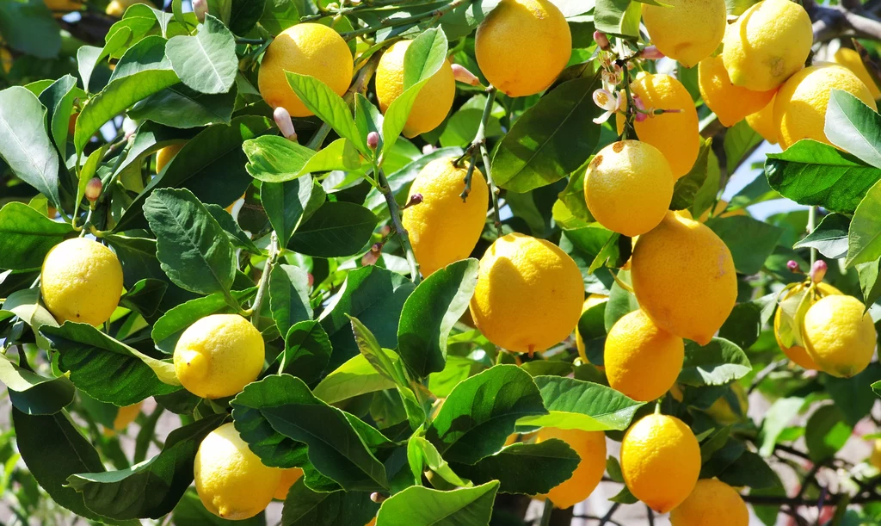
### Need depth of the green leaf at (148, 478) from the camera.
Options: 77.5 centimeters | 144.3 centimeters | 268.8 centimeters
77.5 centimeters

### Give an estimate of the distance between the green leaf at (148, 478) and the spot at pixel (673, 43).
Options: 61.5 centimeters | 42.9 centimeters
42.9 centimeters

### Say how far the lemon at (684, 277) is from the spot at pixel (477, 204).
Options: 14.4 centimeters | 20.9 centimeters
14.4 centimeters

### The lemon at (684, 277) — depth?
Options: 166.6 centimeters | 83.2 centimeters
83.2 centimeters

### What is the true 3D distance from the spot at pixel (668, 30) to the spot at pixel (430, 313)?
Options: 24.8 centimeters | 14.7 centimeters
24.8 centimeters

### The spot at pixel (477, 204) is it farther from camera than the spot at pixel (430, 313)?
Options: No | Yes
Yes

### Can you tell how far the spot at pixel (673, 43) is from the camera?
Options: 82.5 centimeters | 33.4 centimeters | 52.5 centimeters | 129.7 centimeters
82.5 centimeters

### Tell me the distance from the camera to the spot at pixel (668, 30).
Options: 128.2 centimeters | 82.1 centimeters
82.1 centimeters

